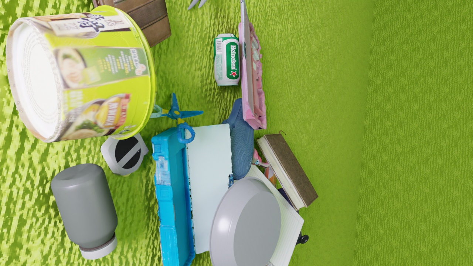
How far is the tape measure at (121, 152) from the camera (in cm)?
48.8
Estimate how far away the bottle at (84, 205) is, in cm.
41.2
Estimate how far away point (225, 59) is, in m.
0.66
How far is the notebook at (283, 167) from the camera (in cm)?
92.4
